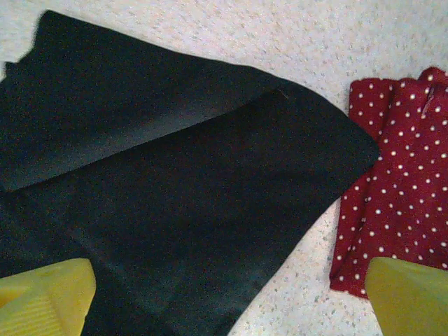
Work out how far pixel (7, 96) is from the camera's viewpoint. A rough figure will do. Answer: Roughly 34 centimetres from the viewpoint.
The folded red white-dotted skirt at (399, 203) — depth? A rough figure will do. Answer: 21 centimetres or so.
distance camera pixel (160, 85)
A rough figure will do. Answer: It's 30 centimetres away.
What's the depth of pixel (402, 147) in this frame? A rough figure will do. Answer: Somewhere near 22 centimetres.
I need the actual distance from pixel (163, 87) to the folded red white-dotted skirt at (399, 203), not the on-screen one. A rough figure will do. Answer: It's about 25 centimetres.
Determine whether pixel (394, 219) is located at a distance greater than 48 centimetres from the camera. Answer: No.
